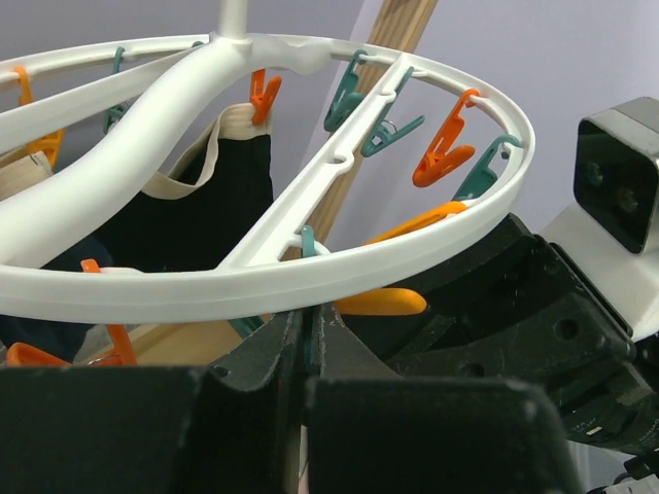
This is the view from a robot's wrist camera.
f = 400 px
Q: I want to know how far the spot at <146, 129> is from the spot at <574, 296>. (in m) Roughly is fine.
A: 0.17 m
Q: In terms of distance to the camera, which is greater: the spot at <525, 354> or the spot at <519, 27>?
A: the spot at <519, 27>
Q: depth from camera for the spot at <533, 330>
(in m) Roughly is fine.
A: 0.14 m
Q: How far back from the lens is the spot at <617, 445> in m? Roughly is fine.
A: 0.18 m
